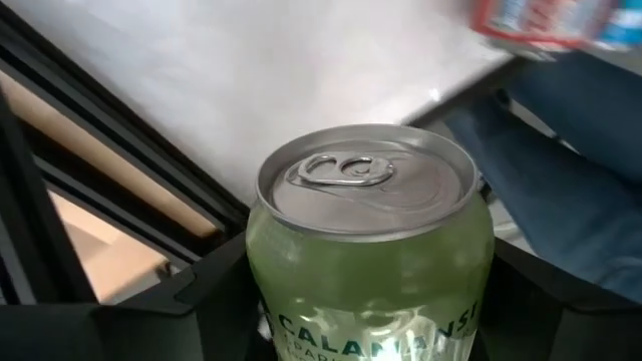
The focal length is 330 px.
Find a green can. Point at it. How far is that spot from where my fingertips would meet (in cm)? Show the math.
Where the fingertips would meet: at (353, 240), depth ≈ 11.0 cm
Green can: at (370, 250), depth ≈ 6.9 cm
Ahead = object depth − fingertip depth = 6.9 − 11.0 = -4.1 cm
Right of the fingertips ≈ 0.0 cm
Down from the fingertips ≈ -0.5 cm
Distance = √(ahead² + right² + down²) = √((-4.1)² + 0.0² + (-0.5)²) = 4.1 cm
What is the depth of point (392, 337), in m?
0.071
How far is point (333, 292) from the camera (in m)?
0.070
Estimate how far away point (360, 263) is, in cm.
6.9
